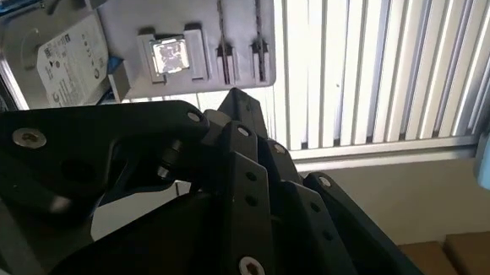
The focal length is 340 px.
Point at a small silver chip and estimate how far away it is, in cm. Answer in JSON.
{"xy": [171, 57], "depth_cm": 34.1}
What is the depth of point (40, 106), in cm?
23.1
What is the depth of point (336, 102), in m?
0.386
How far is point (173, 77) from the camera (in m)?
0.358
